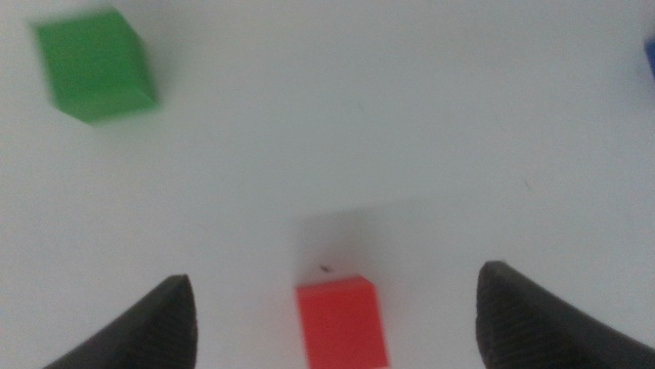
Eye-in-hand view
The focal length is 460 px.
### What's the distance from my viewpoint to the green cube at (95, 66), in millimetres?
279mm.

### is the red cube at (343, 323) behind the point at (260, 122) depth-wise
No.

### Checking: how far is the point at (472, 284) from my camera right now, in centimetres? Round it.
34cm.

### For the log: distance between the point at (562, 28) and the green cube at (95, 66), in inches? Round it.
13in.

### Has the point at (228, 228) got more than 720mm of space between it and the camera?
No.

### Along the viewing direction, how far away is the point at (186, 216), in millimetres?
323mm.

